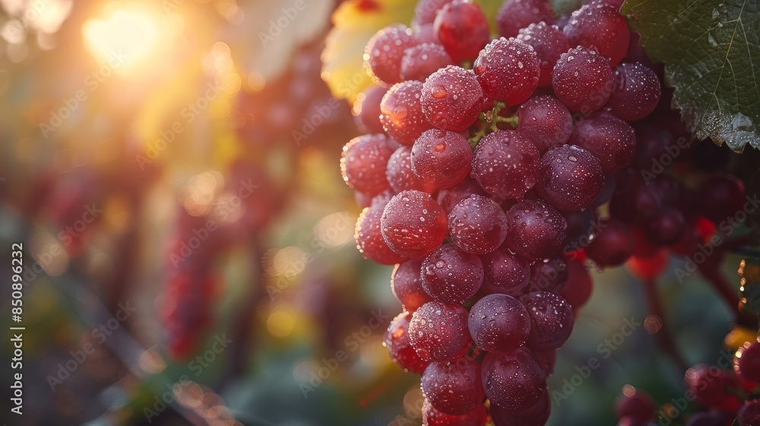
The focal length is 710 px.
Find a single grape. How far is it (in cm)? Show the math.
Pixel: (505, 164)
Endpoints: (496, 131), (516, 198)
Span in pixels = √((516 - 496)² + (198 - 131)²) = 70 px
Actual span ≈ 2.0 cm
Depth = focal length · actual span / span in pixels = 710 · 2.0 / 70 = 20.3 cm
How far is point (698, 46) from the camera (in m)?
0.213
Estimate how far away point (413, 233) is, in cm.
20.4
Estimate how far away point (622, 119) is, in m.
0.217
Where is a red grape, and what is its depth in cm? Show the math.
Pixel: (413, 224)
Endpoints: (396, 195), (429, 252)
Span in pixels = √((429 - 396)² + (252 - 195)²) = 66 px
Actual span ≈ 1.9 cm
Depth = focal length · actual span / span in pixels = 710 · 1.9 / 66 = 20.4 cm
